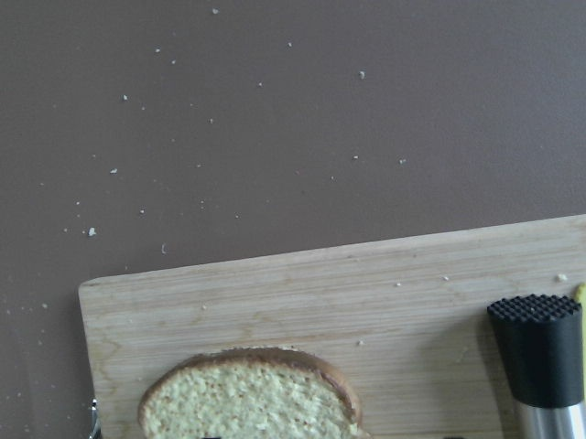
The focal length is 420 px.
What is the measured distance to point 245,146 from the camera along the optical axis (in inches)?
8.72

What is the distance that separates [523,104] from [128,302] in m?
0.214

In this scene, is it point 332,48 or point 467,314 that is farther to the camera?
point 332,48

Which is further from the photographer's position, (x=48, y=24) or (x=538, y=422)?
(x=48, y=24)

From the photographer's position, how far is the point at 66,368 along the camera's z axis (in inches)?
9.69

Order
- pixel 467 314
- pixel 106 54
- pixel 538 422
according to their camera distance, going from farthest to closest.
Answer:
pixel 106 54
pixel 467 314
pixel 538 422

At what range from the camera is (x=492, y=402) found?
186mm

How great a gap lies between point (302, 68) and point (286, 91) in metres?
0.014

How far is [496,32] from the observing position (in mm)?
196

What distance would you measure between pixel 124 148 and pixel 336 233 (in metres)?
0.126

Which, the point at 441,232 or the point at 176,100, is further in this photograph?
the point at 176,100

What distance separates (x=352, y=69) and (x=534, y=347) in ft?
0.478

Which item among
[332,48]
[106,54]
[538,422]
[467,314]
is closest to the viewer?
[538,422]

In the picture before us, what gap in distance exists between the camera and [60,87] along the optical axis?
0.790ft

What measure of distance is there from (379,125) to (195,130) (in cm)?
9.6

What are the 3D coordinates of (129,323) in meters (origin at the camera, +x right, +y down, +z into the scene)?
(-0.084, 0.054, 0.217)

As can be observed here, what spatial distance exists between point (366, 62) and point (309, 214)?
80 mm

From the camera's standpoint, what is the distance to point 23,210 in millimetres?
249

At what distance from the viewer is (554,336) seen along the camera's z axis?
153mm

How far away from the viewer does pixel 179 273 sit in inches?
8.32

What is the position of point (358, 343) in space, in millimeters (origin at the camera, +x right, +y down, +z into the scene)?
(30, 58, 195)

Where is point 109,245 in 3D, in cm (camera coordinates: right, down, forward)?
(-10.4, 1.5, 23.8)

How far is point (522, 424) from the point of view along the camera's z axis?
16.6cm
